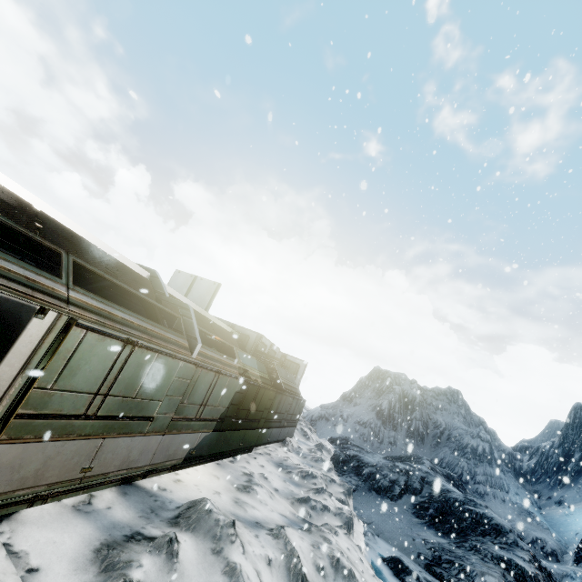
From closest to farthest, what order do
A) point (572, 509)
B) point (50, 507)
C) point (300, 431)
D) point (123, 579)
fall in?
point (123, 579) → point (50, 507) → point (300, 431) → point (572, 509)

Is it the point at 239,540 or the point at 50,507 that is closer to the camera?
the point at 50,507

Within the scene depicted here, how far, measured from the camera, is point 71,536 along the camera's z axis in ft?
14.6

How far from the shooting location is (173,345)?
716 cm

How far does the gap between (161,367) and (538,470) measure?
154 feet

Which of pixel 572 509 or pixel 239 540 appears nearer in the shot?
pixel 239 540

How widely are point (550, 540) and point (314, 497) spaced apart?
23.0 meters

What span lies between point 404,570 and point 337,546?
4296mm

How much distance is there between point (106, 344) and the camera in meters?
5.04

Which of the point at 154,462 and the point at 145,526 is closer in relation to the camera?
the point at 145,526

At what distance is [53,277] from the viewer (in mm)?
4621

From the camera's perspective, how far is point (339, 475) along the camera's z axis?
690 inches

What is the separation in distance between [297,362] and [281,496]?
9349mm

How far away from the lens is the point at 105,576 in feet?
13.4

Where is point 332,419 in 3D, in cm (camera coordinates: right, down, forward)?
(474, 1473, 3331)

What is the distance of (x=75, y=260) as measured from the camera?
528cm

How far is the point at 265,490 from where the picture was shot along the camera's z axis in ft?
30.9

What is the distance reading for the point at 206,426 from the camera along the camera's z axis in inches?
350

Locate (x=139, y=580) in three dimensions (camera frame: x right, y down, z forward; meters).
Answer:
(-2.15, 4.12, 4.14)

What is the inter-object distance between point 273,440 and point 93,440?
473 inches

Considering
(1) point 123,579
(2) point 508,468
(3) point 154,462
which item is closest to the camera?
(1) point 123,579

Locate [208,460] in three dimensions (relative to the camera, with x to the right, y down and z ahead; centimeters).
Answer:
(-272, 560, 960)

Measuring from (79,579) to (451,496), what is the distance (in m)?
17.8
